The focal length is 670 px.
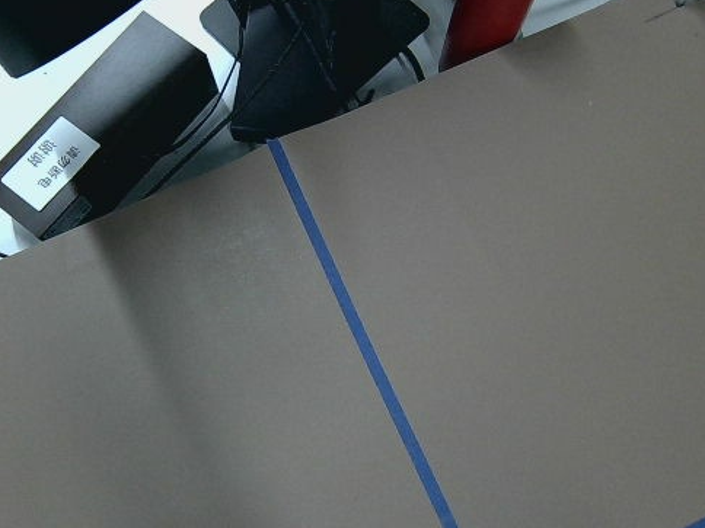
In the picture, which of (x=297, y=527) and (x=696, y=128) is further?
(x=696, y=128)

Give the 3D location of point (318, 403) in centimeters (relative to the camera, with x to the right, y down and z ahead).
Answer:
(-2.6, 10.5, 50.2)

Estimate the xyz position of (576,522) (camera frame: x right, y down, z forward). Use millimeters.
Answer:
(159, 185, 486)

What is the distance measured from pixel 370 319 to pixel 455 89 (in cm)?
20.9

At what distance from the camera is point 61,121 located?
0.558m

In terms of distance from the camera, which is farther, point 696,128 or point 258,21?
point 258,21

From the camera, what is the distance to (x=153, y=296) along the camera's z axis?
52.1 centimetres

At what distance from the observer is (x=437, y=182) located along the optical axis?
0.550 meters

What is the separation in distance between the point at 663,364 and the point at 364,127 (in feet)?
0.969

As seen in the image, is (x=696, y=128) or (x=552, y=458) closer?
(x=552, y=458)

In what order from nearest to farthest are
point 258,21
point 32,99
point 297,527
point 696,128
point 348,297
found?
point 297,527 → point 348,297 → point 696,128 → point 258,21 → point 32,99

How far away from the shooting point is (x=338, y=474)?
49.0cm

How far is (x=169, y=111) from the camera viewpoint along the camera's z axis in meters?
0.587

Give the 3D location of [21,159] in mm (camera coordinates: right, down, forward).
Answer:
(-279, -89, 552)

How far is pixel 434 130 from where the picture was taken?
1.842 ft

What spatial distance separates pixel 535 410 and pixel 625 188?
0.637ft

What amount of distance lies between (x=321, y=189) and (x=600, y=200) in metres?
0.223

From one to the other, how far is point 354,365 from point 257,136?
0.773 ft

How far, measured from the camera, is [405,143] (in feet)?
1.830

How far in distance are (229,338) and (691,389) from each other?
34.7 centimetres

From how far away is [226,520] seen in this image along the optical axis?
1.574ft

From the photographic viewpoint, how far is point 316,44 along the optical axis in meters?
0.608

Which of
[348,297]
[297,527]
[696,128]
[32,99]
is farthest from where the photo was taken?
[32,99]
